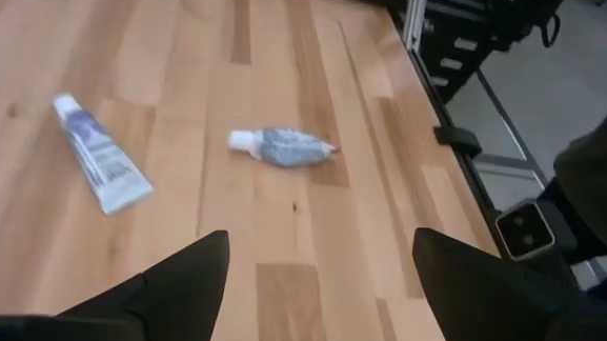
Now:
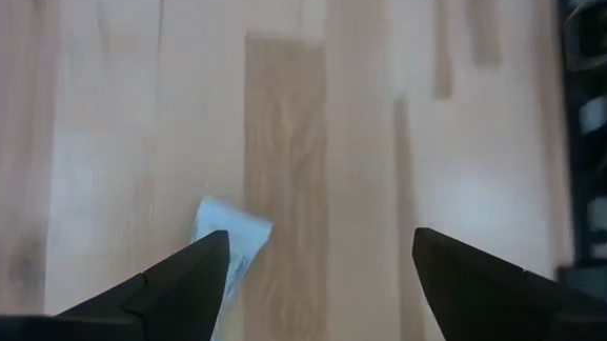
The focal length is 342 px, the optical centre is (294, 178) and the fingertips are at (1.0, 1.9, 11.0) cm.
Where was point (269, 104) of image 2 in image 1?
[277, 316]
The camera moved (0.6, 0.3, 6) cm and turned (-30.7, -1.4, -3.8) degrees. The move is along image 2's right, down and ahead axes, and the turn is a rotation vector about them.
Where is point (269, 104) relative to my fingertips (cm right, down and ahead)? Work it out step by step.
Match in image 1: (277, 316)
Lens distortion: small, but the shift is too small to rely on once the turn is undone
Depth by eye ≈ 18.3 cm
Right of the camera = (x - centre x) × depth / focal length = (269 - 294) × 18.3 / 342 = -1.3 cm
Down from the camera = (y - centre y) × depth / focal length = (104 - 178) × 18.3 / 342 = -4.0 cm
From the fingertips = (right, down, depth) - fingertips = (-1.3, -4.0, 18.3) - (1.0, 1.9, 11.0) = (-2.3, -5.9, 7.3) cm
If I closed now, would that point be between the fingertips? no
